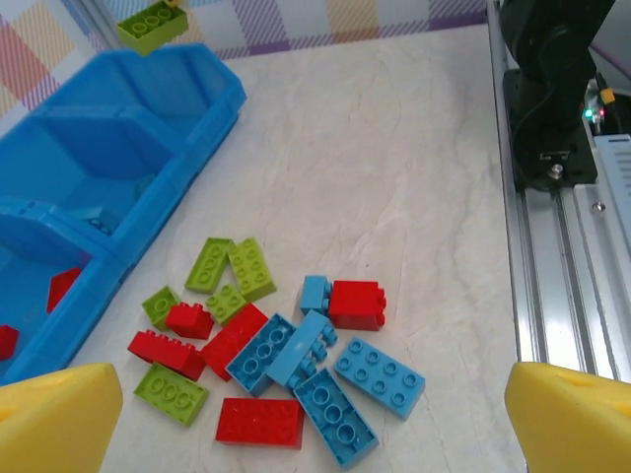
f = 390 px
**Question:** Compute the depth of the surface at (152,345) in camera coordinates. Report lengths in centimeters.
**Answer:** It's roughly 34.1 centimeters from the lens.

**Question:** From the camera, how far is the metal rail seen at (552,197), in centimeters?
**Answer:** It's 37.3 centimeters away.

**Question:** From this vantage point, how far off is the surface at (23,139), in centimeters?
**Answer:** The camera is 50.8 centimeters from the surface at (23,139).

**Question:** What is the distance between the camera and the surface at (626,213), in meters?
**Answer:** The surface at (626,213) sits about 0.341 meters away.

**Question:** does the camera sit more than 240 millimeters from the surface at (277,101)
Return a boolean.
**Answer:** true

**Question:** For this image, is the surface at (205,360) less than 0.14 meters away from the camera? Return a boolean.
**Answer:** false

